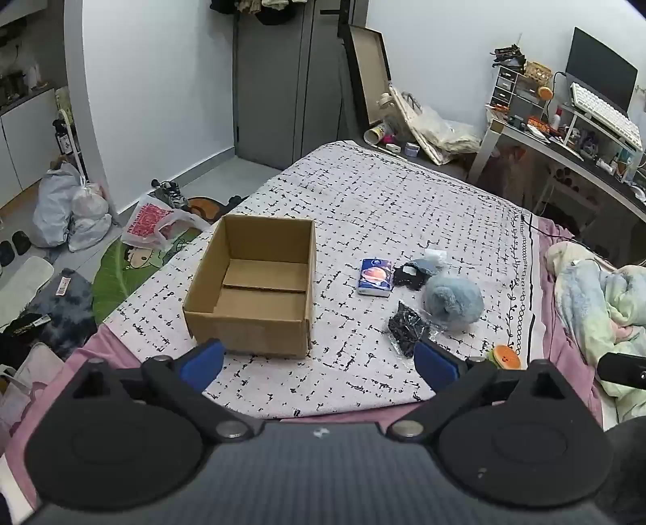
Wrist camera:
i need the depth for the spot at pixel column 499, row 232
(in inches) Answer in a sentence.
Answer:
Measured from the camera, the spot at pixel column 499, row 232 is 25.8 in away.
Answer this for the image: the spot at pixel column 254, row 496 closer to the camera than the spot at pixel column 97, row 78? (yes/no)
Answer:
Yes.
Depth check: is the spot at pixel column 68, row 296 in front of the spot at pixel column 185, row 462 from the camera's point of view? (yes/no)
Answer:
No.
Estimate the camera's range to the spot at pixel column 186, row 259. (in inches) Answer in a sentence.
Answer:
The spot at pixel column 186, row 259 lies at roughly 20.4 in from the camera.
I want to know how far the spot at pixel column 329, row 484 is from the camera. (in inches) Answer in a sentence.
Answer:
In camera coordinates, the spot at pixel column 329, row 484 has a depth of 1.7 in.
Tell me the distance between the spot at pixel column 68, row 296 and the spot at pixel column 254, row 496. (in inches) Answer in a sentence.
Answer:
From the spot at pixel column 68, row 296 to the spot at pixel column 254, row 496 it is 54.1 in.
